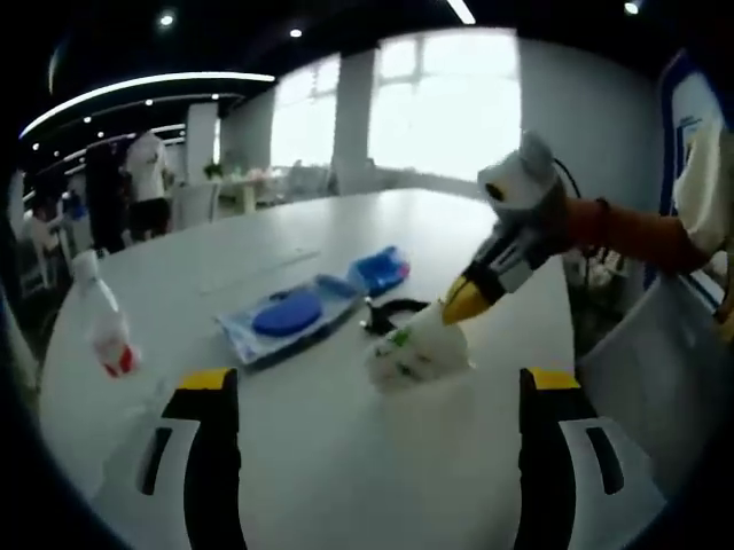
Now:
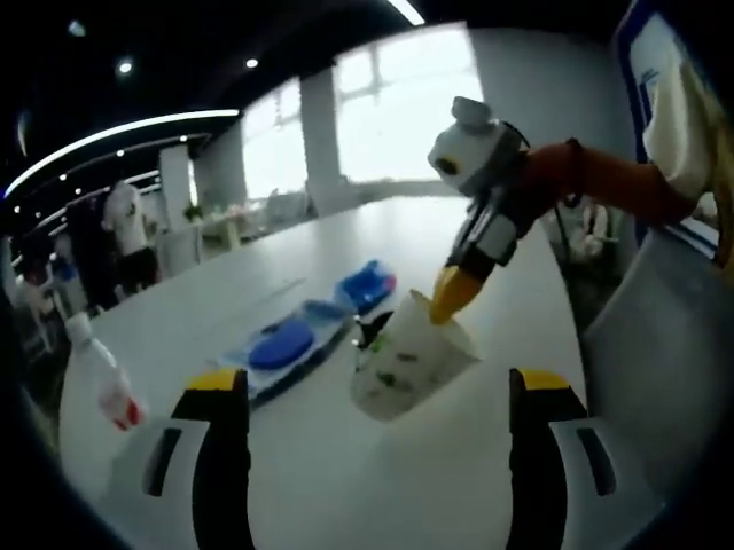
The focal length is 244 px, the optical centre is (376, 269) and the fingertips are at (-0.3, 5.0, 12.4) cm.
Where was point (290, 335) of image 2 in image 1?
[299, 305]
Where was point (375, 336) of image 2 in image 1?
[389, 325]
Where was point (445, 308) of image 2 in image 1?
[456, 315]
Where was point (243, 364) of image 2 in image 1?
[247, 328]
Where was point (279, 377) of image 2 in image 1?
[283, 345]
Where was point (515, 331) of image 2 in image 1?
[517, 341]
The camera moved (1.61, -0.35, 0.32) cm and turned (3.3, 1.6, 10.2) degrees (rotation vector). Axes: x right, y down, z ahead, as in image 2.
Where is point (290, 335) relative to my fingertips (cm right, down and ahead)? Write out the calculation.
Same point in image 1: (299, 305)
Lens distortion: too large to triangulate
Estimated depth ≈ 33.7 cm
Right of the camera ≈ -12.8 cm
Down from the camera ≈ 9.7 cm
From the fingertips = (right, down, depth) − fingertips = (-12.8, 9.7, 33.7) − (-0.3, 5.0, 12.4) = (-12.5, 4.7, 21.3) cm
Between the fingers? no
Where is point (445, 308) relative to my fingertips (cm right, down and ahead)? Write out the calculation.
Same point in image 1: (456, 315)
Lens distortion: too large to triangulate
Estimated depth ≈ 16.8 cm
Right of the camera ≈ 4.9 cm
Down from the camera ≈ 2.8 cm
From the fingertips = (right, down, depth) − fingertips = (4.9, 2.8, 16.8) − (-0.3, 5.0, 12.4) = (5.2, -2.2, 4.4) cm
Between the fingers? no
